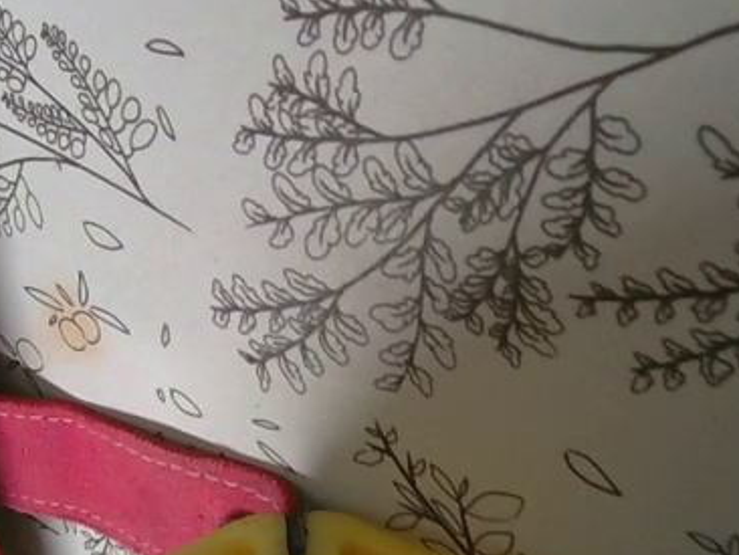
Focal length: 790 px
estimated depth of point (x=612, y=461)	7.3 cm
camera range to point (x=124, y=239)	9.3 cm
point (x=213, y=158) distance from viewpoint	8.2 cm
